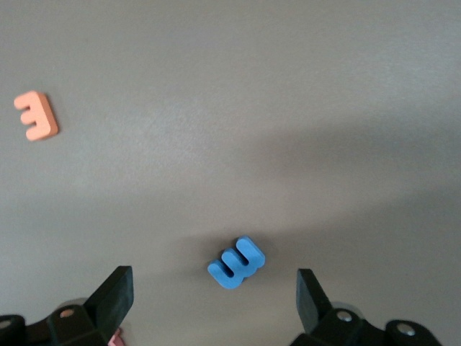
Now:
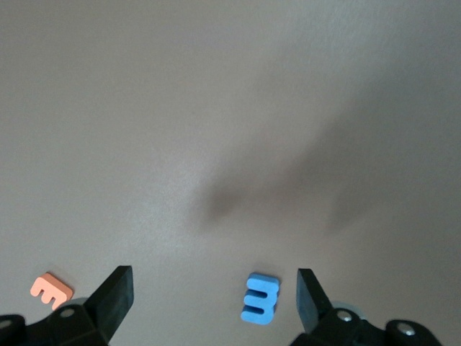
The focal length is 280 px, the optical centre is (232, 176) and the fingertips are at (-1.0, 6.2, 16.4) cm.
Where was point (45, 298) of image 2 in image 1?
[26, 118]
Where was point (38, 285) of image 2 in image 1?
[28, 98]
